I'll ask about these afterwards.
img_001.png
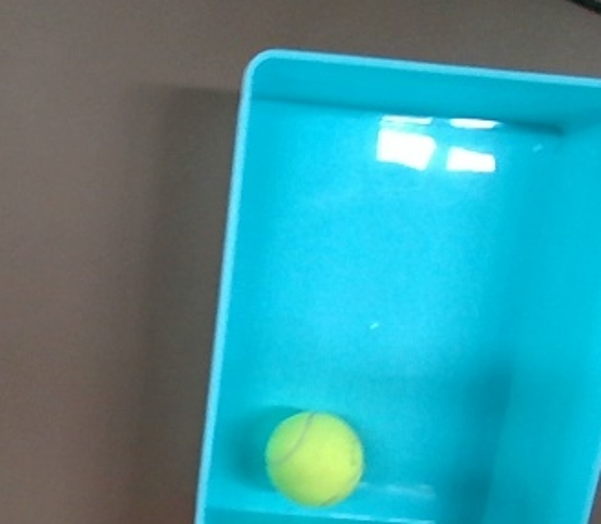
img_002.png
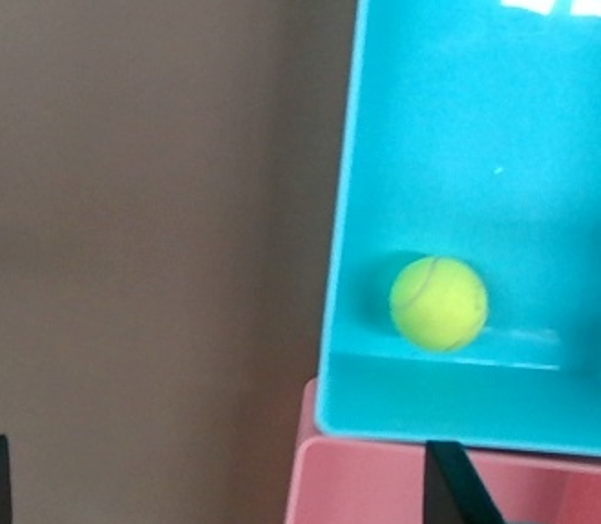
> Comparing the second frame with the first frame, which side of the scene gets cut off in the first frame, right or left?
left
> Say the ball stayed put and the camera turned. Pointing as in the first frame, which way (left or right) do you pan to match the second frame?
left
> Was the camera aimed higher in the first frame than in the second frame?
yes
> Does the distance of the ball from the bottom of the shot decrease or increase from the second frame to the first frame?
decrease
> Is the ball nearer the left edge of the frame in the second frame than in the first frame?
no
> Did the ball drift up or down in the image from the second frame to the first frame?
down
